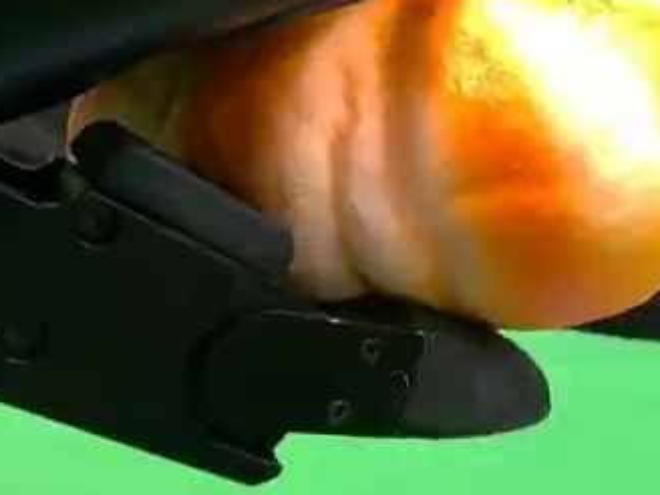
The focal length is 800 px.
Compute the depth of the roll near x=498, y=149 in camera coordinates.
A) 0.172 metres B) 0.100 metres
B
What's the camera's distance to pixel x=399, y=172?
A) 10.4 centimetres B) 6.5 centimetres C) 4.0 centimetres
A
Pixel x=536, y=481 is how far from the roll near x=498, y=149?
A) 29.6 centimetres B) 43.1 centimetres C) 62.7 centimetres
A
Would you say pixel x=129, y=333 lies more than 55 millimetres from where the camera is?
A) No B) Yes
B
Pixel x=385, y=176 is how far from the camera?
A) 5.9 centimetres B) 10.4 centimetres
B
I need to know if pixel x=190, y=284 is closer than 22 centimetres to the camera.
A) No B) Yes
B
